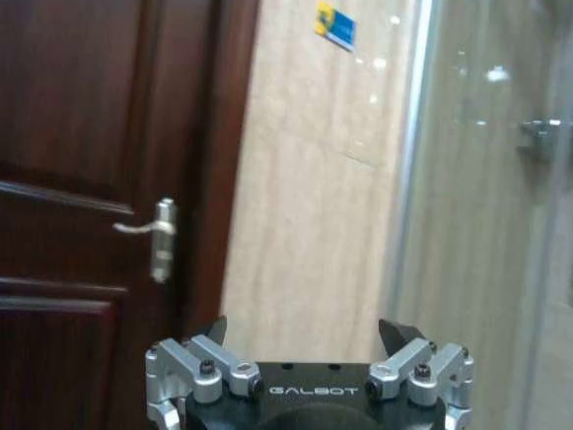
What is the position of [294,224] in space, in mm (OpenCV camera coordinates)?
(21, 18, 788)

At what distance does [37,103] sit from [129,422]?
1.752ft

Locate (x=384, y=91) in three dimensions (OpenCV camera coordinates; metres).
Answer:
(0.278, -0.263, 0.910)

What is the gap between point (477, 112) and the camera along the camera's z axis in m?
0.795

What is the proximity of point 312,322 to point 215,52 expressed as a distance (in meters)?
0.540

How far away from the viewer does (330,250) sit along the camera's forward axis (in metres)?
0.842

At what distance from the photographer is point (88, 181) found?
2.181 feet

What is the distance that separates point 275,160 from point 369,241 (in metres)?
0.335

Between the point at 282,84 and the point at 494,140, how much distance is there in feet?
1.669

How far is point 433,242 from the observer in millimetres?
840

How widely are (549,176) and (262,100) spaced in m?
0.610

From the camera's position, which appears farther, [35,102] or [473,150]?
[473,150]

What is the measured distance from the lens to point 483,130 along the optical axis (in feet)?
2.538

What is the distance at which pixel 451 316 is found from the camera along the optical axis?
768mm

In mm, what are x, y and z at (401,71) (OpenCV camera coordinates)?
(340, -315, 939)

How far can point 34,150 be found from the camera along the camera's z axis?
621mm

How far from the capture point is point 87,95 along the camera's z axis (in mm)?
659

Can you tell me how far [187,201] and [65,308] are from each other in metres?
0.292

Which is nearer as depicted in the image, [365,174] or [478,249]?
[478,249]

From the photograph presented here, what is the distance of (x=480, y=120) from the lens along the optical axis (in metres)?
0.785

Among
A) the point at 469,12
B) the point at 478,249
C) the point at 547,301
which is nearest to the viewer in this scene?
the point at 547,301

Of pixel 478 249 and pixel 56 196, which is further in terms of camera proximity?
pixel 478 249

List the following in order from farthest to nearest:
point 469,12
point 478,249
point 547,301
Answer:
1. point 469,12
2. point 478,249
3. point 547,301
